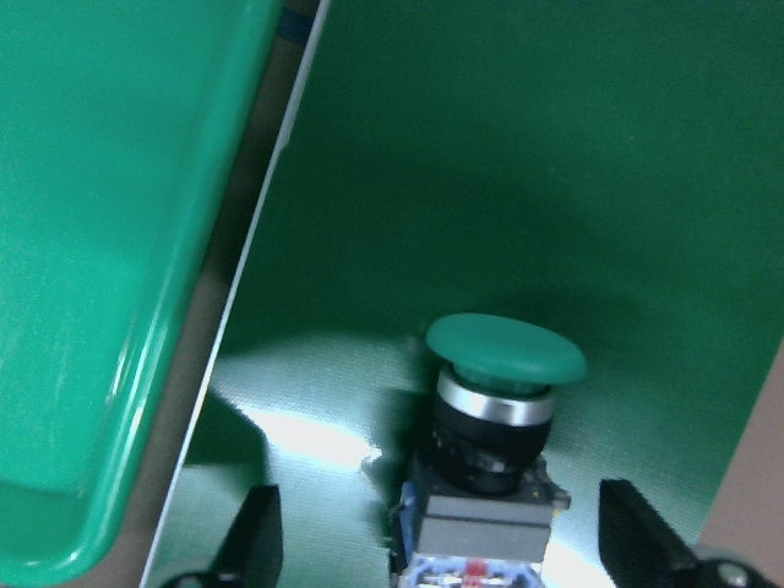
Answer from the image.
| approx. length of the green-capped button | 4.3 centimetres |
| the green-capped button z distance from camera | 14.0 centimetres |
